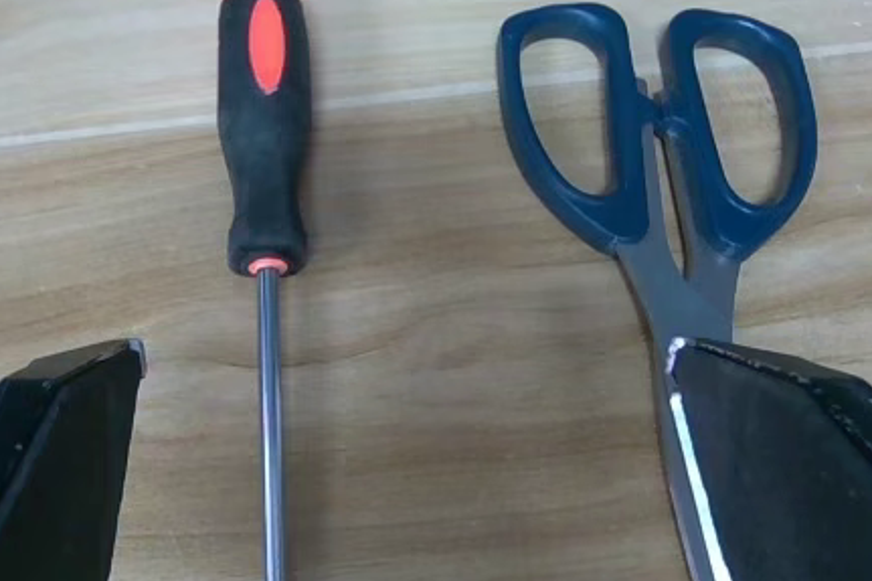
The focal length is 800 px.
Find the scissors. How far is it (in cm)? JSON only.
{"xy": [684, 302], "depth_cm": 18.0}
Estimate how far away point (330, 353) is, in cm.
17.8
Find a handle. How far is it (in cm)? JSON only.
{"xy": [609, 221], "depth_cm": 18.5}
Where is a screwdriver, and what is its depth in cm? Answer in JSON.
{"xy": [262, 106], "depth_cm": 18.4}
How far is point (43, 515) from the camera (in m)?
0.071
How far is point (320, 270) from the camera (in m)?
0.188
